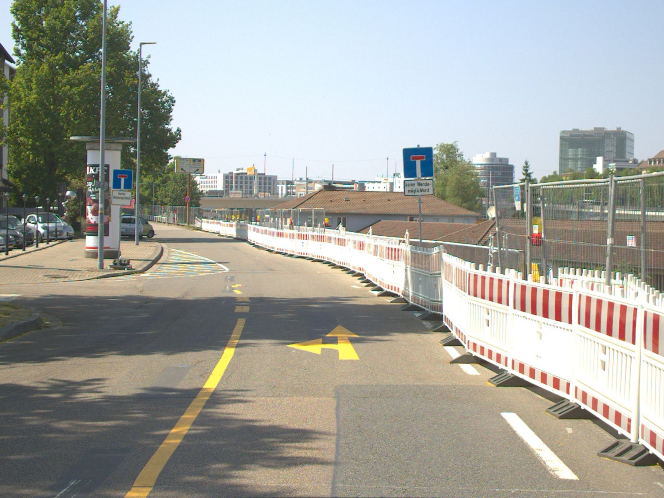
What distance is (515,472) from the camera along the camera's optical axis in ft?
29.4

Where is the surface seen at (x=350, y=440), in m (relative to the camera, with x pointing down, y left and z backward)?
(1.36, -0.13, -10.19)

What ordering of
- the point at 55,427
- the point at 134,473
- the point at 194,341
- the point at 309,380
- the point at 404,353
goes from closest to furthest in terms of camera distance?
the point at 134,473 < the point at 55,427 < the point at 309,380 < the point at 404,353 < the point at 194,341

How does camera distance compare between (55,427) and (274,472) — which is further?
(55,427)

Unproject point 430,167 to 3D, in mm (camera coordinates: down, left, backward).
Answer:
(-1582, -1917, -27804)

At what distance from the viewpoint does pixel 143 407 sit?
1218 cm

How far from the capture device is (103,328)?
21374 millimetres

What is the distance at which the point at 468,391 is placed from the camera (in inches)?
522

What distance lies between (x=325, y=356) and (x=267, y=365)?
1.20m

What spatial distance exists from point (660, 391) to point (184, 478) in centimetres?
310

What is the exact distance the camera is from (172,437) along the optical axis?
34.4ft

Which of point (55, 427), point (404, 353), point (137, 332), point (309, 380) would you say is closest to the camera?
point (55, 427)

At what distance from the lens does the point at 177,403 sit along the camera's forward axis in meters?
12.6

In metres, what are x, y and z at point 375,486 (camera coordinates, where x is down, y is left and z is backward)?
(1.39, -0.25, -8.37)

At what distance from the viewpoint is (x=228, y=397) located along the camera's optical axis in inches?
508

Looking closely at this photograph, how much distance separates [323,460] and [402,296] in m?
19.1

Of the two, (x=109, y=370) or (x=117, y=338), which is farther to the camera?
(x=117, y=338)

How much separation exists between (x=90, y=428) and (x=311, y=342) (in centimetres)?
762

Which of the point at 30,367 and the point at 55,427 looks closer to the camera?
the point at 55,427

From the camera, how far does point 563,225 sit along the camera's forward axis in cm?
1515

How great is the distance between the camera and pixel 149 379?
14.4 m

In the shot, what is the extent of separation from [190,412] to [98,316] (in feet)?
39.9

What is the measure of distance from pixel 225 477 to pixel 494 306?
684cm
